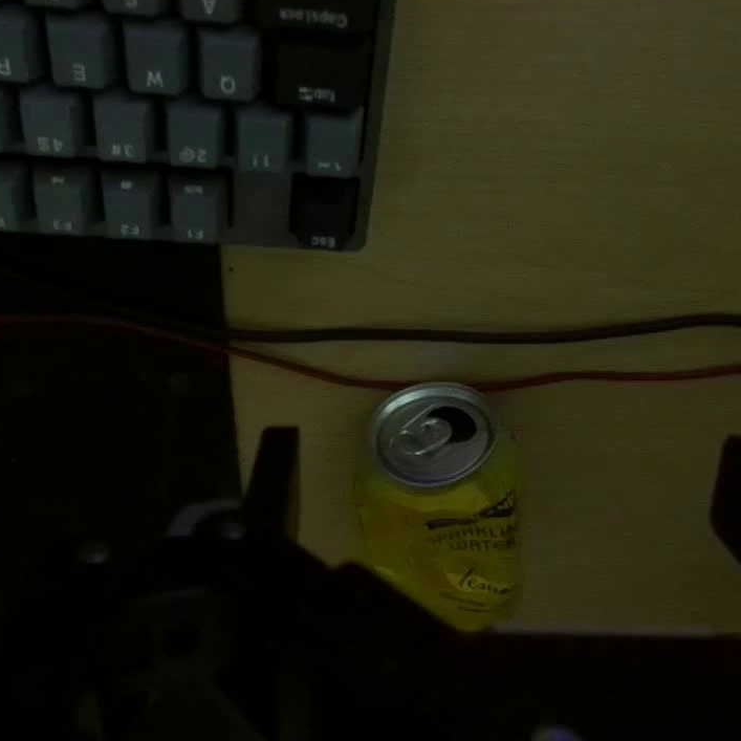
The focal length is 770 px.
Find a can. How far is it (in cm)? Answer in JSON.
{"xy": [439, 542], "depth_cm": 32.1}
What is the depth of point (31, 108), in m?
0.224
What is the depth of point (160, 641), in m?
0.112
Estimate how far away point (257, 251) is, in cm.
27.9
